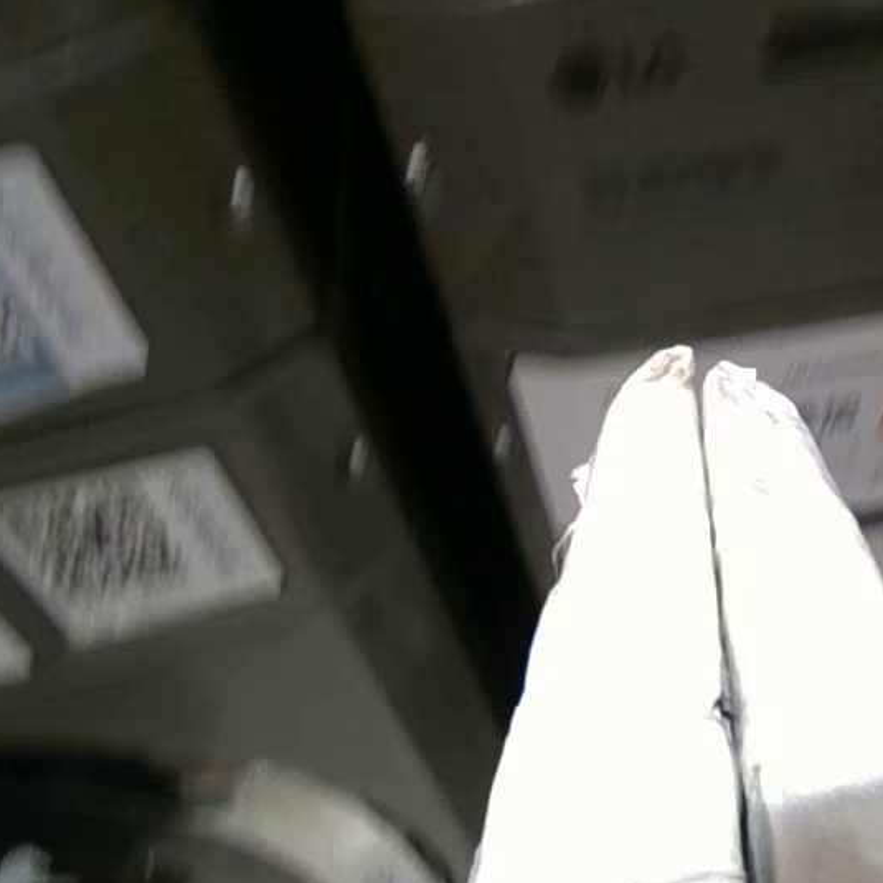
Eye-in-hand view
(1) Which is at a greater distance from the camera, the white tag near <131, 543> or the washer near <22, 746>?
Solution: washer
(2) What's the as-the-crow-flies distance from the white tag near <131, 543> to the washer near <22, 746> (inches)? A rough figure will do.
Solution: 7
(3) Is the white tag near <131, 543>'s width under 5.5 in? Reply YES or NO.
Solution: YES.
